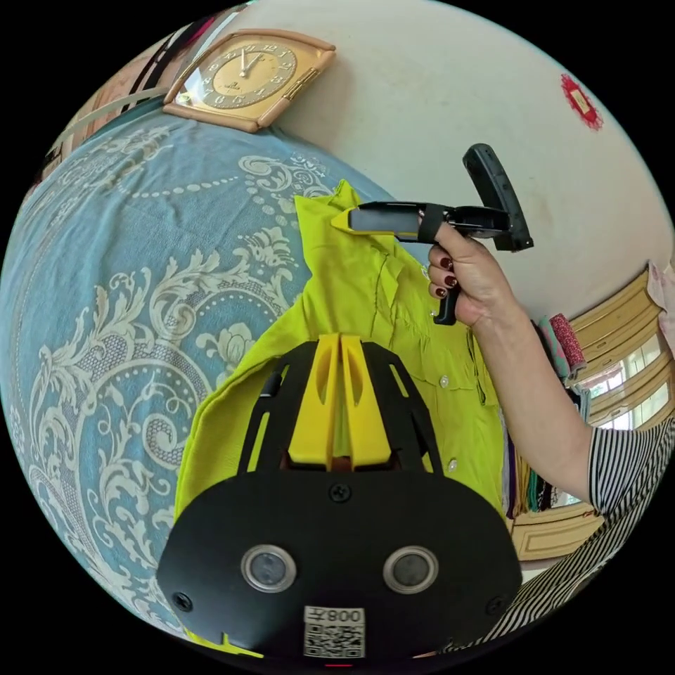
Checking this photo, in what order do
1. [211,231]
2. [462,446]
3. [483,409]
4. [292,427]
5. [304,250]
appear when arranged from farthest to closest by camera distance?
[483,409] > [462,446] > [304,250] > [211,231] > [292,427]

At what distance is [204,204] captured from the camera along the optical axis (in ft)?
0.579

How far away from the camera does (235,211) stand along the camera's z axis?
0.200m

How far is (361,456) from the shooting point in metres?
0.061

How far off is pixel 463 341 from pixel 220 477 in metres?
0.515

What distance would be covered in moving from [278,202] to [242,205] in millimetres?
62

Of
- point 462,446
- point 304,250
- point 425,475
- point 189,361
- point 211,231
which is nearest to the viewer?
point 425,475

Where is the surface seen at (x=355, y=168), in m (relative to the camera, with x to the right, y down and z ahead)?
(0.054, -0.572, 0.491)

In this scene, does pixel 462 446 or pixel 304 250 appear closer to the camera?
pixel 304 250

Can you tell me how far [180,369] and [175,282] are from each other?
0.082 m

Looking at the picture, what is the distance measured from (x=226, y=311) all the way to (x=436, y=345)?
0.337m

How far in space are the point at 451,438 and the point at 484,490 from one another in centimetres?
21.0

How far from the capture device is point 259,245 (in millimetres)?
205

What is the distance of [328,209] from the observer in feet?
0.868

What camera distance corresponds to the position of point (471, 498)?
41 mm

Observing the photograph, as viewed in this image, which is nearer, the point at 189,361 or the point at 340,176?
the point at 189,361

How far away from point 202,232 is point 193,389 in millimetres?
169

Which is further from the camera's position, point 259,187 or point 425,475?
point 259,187

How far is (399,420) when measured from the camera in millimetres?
73

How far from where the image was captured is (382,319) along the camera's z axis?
25.9 centimetres

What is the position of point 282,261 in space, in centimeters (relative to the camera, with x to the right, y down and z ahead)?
(-6.7, -9.8, 21.7)

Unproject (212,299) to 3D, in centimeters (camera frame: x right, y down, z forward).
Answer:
(-11.5, -4.0, 15.6)

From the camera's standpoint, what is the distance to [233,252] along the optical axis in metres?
0.183
